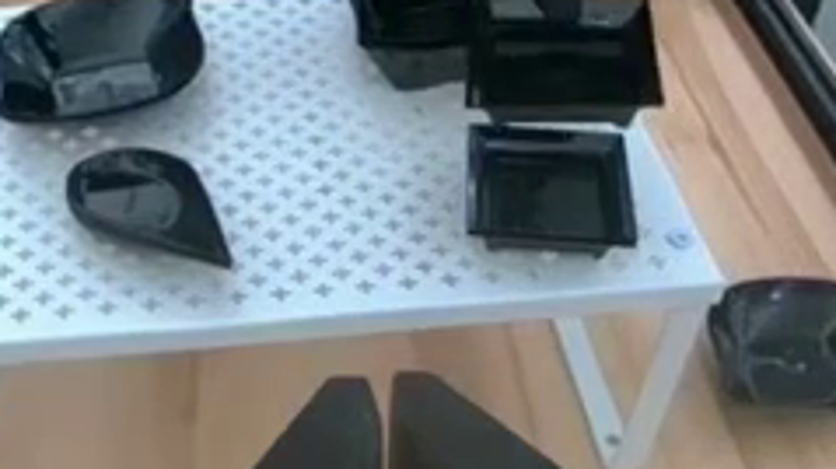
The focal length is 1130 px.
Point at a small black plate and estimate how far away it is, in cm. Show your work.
Position in the image: (547, 173)
Opposite edges: (471, 187), (632, 193)
Apparent span = √((632 − 471)² + (193 − 187)²) = 161 px
Physical span ≈ 6.1 cm
Depth = focal length × physical span ÷ apparent span = 1130 × 6.1 ÷ 161 = 42.8 cm
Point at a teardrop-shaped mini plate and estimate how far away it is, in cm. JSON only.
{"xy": [134, 187], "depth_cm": 43.3}
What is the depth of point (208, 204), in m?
0.428
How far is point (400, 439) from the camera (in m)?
0.090
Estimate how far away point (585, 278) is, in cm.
42.3
